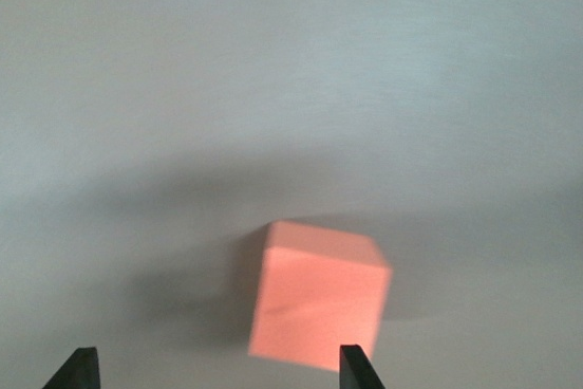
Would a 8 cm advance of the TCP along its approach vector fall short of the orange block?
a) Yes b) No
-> b) No
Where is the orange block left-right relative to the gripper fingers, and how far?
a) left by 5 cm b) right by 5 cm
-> b) right by 5 cm
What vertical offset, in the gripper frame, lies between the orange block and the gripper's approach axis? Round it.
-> Up by 2 cm.
